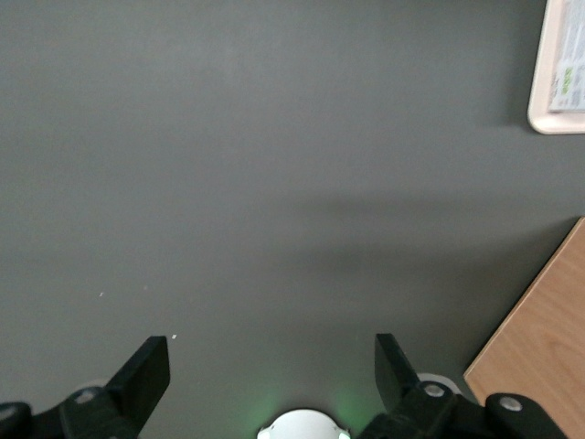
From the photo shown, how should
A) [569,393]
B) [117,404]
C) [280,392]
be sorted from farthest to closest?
1. [280,392]
2. [569,393]
3. [117,404]

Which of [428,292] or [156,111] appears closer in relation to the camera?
[156,111]

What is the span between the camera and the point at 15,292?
0.638 metres

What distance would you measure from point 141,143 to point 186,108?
0.091 meters

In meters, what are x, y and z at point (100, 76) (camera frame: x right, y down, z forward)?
(-0.288, -0.219, 0.521)

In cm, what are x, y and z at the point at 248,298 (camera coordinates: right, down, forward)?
(-8.4, 13.2, 63.3)

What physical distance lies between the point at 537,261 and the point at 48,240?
838 mm

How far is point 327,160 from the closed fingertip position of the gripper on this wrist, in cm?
42.2

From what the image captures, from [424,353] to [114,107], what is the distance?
67.8 cm

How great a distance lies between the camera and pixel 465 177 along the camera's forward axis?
557 millimetres

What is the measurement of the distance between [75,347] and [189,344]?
222 millimetres

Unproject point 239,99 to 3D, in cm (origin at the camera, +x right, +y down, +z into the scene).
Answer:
(-8.3, -18.6, 52.7)

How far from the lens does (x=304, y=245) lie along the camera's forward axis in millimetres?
599

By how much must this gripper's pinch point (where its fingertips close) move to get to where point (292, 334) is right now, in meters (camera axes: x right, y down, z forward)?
(0.008, 0.151, 0.491)

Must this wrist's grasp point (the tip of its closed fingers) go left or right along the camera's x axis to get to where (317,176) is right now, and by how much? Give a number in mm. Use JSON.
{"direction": "right", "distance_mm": 48}

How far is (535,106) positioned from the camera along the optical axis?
20.25 inches

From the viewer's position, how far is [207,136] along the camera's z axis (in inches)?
21.44

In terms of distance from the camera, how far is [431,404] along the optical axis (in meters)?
0.097

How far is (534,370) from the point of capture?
20.98 inches

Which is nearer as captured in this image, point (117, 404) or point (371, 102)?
point (117, 404)

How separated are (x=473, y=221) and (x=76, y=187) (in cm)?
65.3

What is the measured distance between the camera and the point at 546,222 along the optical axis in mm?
578

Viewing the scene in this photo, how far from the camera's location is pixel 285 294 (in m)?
0.629

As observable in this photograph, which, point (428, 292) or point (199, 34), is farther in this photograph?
point (428, 292)

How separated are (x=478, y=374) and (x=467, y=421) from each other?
0.634 metres

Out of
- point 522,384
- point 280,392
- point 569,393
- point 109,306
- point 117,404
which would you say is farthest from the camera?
point 280,392

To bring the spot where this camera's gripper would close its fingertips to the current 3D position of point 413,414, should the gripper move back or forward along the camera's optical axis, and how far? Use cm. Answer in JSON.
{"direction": "back", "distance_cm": 7.2}
